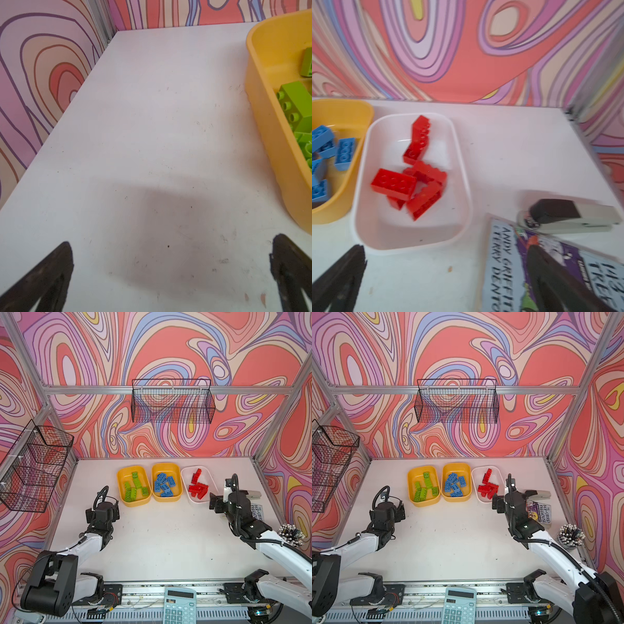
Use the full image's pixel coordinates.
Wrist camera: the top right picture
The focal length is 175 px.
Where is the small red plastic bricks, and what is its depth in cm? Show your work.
Pixel: (407, 179)
Endpoints: (373, 179), (414, 189)
Apparent size = √((414 − 373)² + (189 − 179)²) = 42 px
Real size ≈ 6.6 cm
Distance = focal length × real size / apparent size = 175 × 6.6 / 42 = 27.5 cm
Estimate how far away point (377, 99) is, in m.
0.532
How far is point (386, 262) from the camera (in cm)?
25.5
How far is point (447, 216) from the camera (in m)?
0.296
